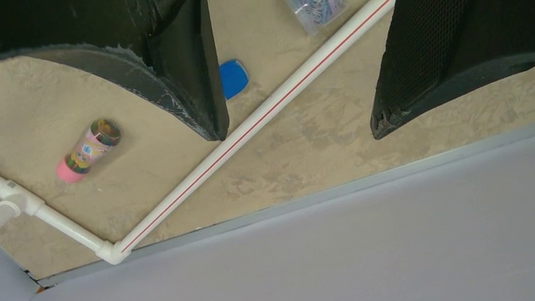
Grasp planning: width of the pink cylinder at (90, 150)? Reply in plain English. The real width of the pink cylinder at (90, 150) is roughly 3.7 centimetres.
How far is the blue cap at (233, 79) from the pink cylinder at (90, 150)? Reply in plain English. As the crow flies, the blue cap at (233, 79) to the pink cylinder at (90, 150) is 23.8 centimetres.
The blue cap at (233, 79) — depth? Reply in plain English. The blue cap at (233, 79) sits 46.1 centimetres from the camera.
